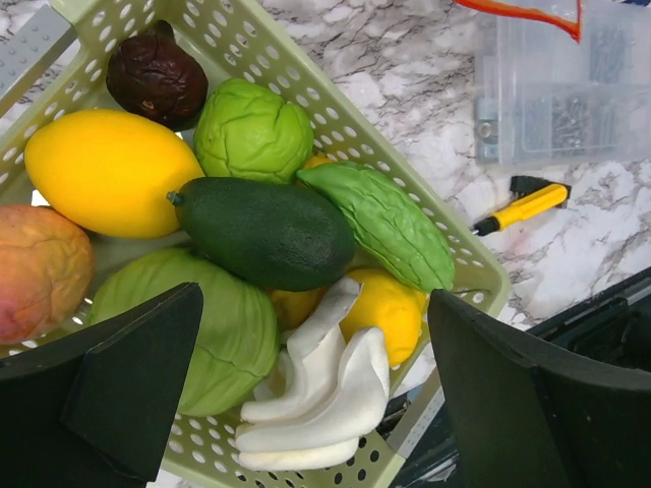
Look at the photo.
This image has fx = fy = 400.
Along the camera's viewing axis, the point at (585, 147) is 39.8 centimetres out.
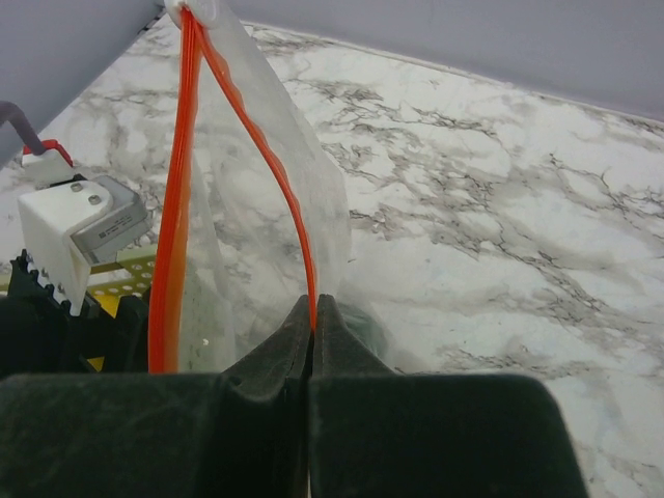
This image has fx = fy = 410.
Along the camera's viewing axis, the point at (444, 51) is 51.1 centimetres out.
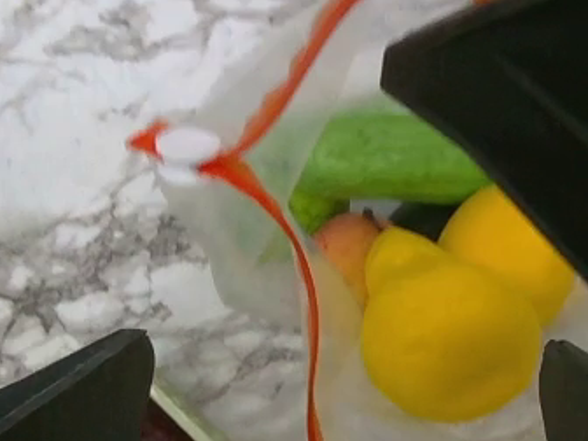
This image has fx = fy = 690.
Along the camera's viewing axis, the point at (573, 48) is 11.6 centimetres out.
